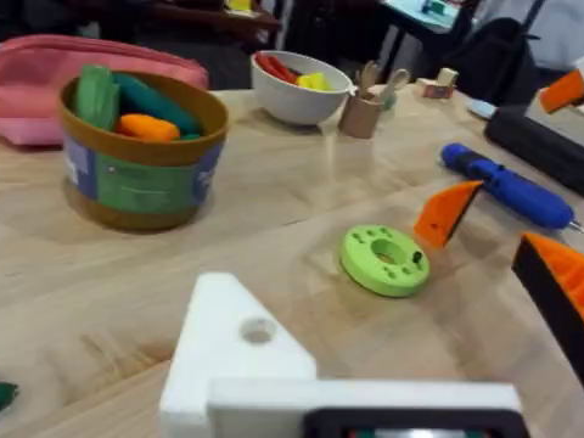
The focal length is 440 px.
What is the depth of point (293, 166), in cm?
56.6
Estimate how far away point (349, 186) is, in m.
0.564
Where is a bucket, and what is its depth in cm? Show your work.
Location: (139, 186)
Endpoints: (65, 150), (220, 150)
Span in pixels = 220 - 65 = 155 px
True span ≈ 12.2 cm
Distance from the camera = focal length · true span / span in pixels = 440 · 12.2 / 155 = 34.6 cm
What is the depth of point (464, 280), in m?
0.470
